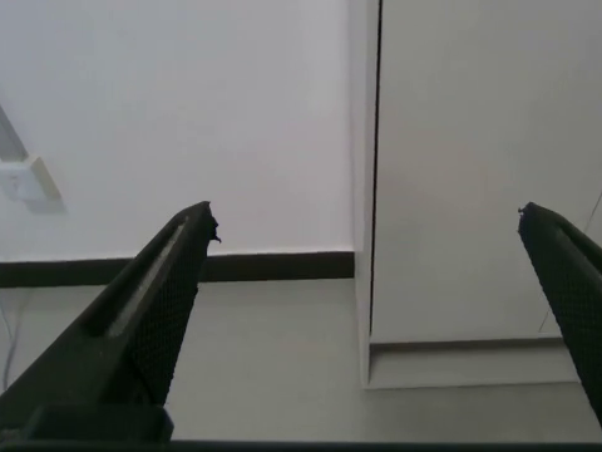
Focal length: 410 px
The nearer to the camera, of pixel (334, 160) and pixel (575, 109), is pixel (575, 109).
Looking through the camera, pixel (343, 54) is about 56.3 cm away.
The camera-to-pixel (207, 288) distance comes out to 80.6 cm.
